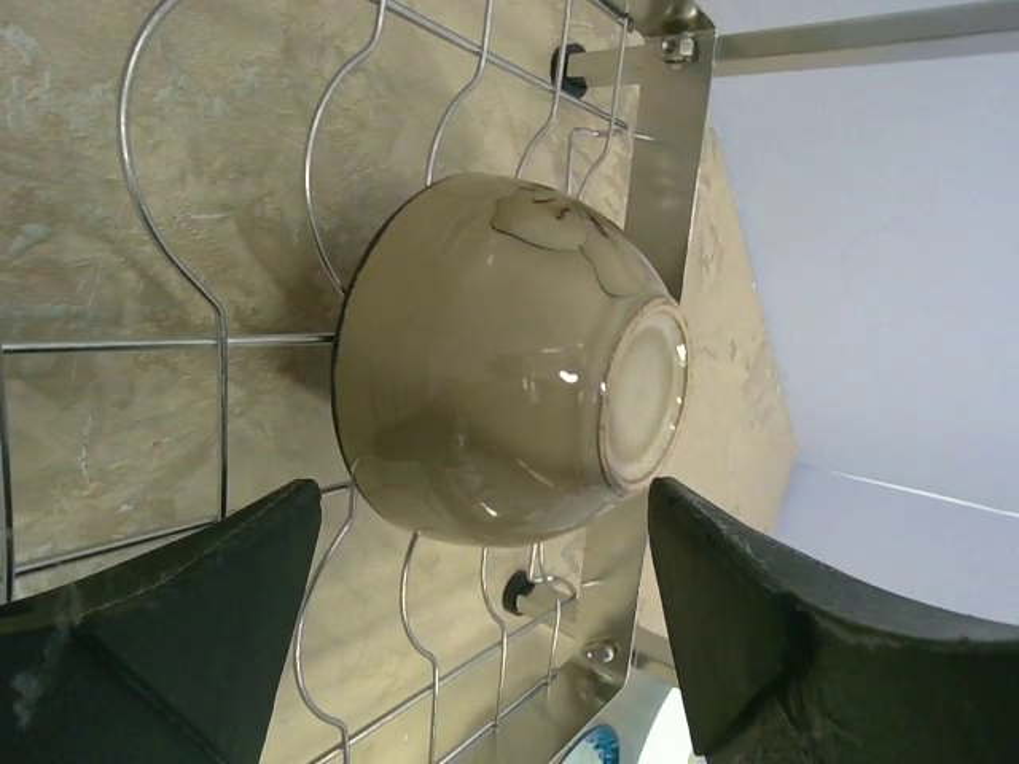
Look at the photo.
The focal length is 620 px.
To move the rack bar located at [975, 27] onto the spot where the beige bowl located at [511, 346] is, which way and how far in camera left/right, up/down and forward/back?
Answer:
14.0 cm to the left, 10.0 cm down, 4.8 cm back
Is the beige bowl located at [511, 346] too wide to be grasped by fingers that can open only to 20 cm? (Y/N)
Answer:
N
